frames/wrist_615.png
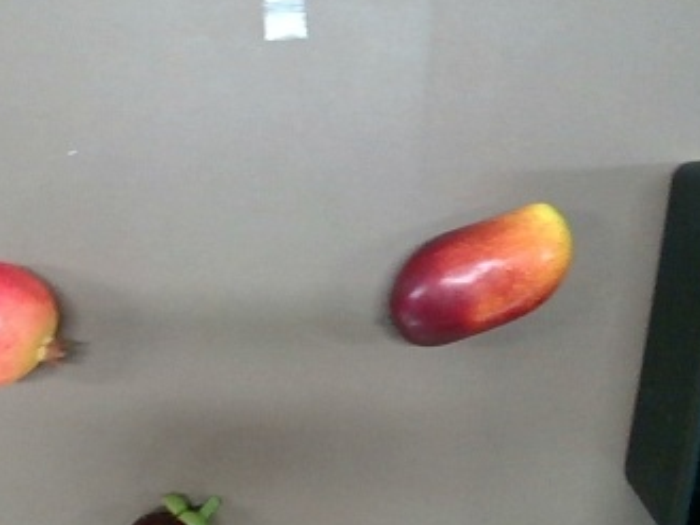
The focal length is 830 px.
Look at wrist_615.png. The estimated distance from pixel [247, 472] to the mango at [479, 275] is 8.3 in.
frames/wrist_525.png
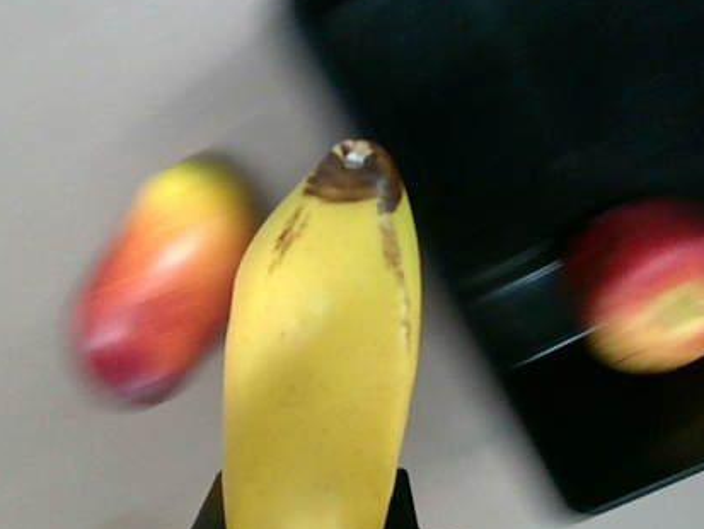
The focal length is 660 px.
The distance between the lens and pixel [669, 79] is 11.6 in.
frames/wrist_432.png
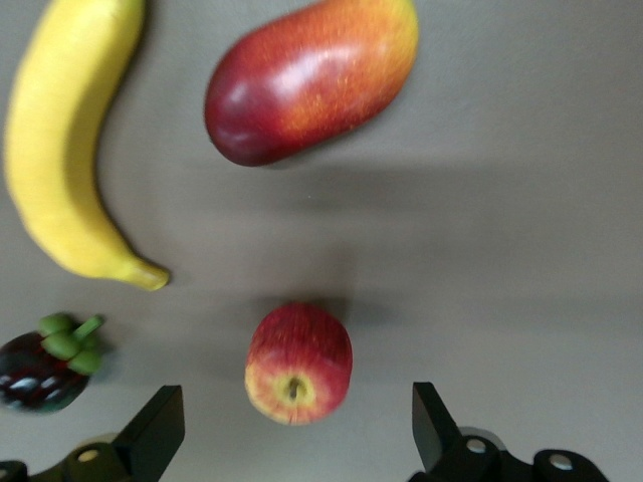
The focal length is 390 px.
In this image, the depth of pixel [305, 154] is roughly 9.5 in.
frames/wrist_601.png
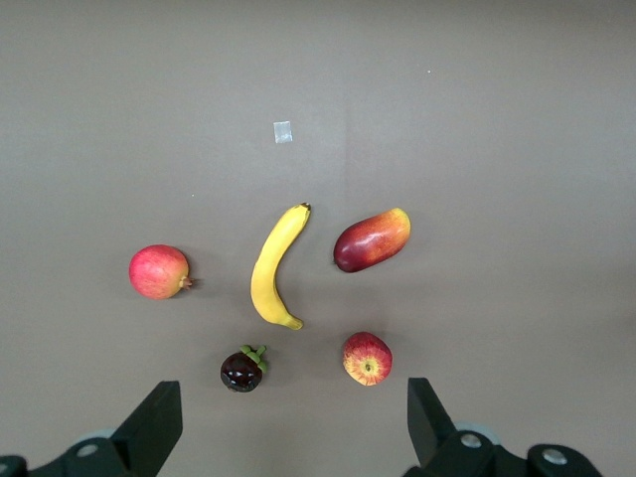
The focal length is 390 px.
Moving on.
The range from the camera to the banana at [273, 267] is 21.7 in.
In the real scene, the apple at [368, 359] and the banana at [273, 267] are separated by 7.3 in, point to point.
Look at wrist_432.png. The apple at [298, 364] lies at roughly 9.1 in from the camera.
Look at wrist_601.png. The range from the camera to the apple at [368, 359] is 21.3 in.
